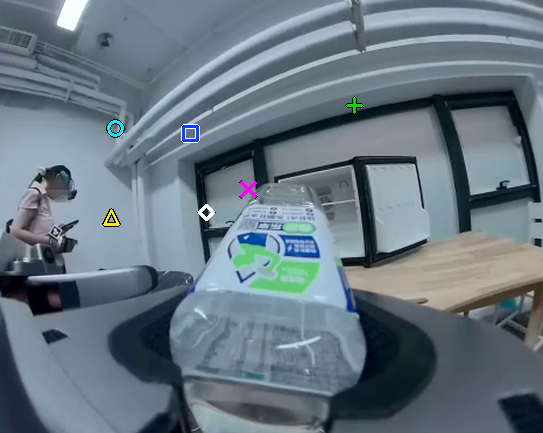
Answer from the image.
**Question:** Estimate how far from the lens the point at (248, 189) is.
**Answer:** About 1.79 m

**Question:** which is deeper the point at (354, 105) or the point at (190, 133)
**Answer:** The point at (190, 133)

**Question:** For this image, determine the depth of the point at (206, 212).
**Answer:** About 2.07 m

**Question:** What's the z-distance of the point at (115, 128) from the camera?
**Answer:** About 1.87 m

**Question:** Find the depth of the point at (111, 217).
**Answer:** About 1.81 m

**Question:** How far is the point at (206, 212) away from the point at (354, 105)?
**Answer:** About 1.90 m

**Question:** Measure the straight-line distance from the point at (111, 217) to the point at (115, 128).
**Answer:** About 1.31 m

